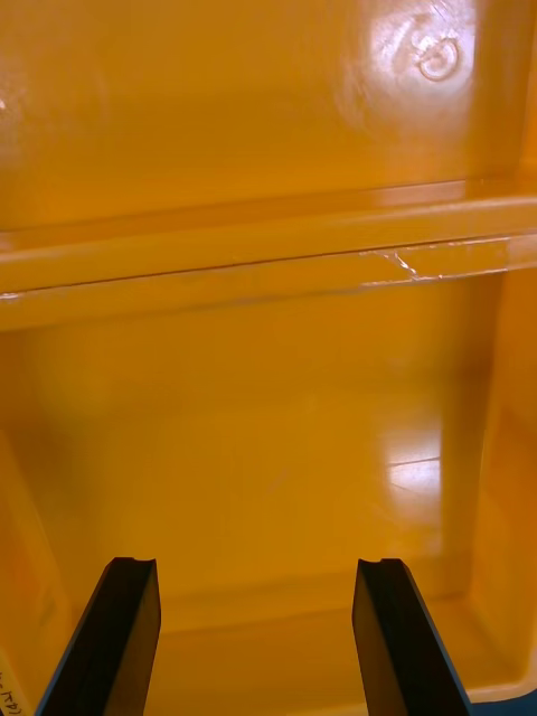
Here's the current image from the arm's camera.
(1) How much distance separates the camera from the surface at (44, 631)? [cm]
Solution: 28.0 cm
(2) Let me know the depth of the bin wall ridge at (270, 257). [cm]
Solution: 17.5 cm
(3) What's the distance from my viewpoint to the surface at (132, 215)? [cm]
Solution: 22.5 cm
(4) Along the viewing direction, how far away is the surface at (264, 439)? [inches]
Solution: 11.0 in
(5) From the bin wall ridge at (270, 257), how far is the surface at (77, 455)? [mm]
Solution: 183 mm
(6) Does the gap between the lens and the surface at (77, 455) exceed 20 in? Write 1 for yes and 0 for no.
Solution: 0
